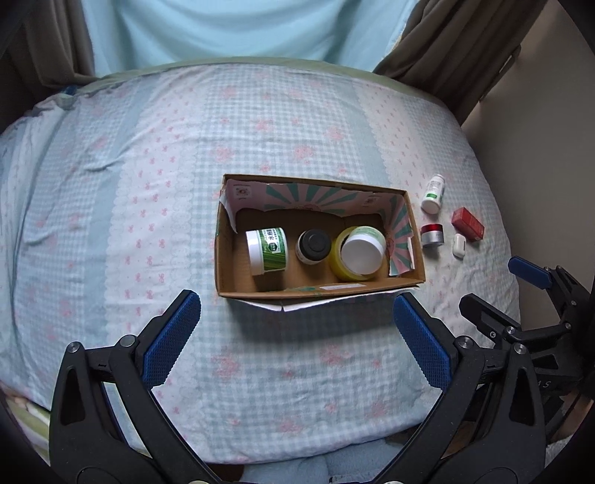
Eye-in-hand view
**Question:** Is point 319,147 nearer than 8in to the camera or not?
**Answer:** No.

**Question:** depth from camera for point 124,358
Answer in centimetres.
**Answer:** 5.4

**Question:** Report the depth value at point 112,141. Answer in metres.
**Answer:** 0.386

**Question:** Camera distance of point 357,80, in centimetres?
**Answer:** 59.8

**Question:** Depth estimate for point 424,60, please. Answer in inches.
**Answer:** 22.3

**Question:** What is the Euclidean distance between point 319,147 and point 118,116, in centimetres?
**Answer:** 53.7

